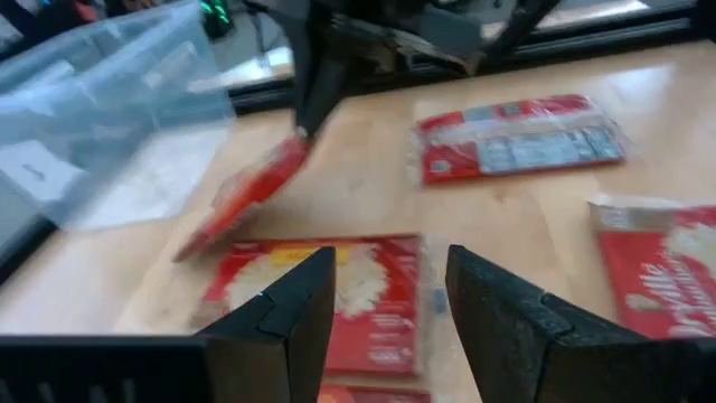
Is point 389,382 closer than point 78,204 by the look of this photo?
Yes

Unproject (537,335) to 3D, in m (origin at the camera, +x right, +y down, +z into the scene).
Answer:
(0.030, 0.022, 0.061)

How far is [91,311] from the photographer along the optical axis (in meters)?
0.292

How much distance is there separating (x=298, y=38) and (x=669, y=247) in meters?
0.257

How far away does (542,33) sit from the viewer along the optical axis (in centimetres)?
44.6

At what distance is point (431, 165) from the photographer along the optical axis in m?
0.323

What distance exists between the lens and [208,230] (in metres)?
0.274

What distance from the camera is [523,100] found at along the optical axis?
0.384 metres

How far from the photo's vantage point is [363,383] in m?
0.195

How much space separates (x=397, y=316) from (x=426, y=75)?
332 mm

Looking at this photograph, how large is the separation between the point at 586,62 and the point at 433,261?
33.3 cm

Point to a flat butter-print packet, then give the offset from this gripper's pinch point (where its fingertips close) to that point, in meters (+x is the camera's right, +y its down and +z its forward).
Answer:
(380, 312), offset (0.002, 0.047, 0.112)

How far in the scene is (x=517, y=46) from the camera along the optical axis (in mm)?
421

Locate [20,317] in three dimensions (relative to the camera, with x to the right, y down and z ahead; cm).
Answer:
(-29.0, 9.6, 30.6)

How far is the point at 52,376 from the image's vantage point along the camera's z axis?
0.115ft

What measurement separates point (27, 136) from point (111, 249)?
11.9cm

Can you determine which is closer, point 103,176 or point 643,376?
point 643,376

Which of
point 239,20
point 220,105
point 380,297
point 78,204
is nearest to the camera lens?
point 380,297
